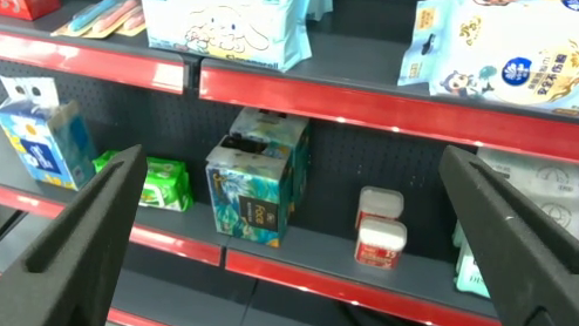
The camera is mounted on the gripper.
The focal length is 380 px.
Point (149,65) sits 50 centimeters from the camera.
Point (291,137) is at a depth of 71 centimeters.
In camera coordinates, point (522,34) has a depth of 39 centimeters.
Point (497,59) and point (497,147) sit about 10 centimeters from each other.
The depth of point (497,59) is 41 centimeters.
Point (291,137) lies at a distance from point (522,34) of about 40 centimeters.
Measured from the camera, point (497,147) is 45 centimeters away.
